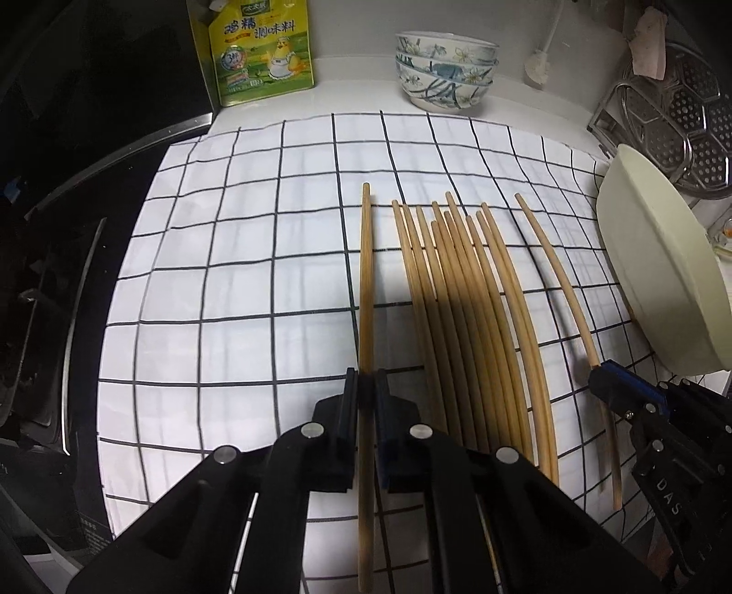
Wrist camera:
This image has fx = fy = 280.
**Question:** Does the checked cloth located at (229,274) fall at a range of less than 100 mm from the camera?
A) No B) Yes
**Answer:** A)

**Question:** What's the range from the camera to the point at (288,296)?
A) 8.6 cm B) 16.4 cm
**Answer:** B)

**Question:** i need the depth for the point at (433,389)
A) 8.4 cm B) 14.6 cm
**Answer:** B)

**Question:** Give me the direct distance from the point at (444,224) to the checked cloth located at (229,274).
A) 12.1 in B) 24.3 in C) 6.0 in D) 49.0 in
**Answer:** C)

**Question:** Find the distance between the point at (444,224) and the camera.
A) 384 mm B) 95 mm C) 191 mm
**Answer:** C)

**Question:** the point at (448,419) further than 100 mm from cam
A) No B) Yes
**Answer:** B)

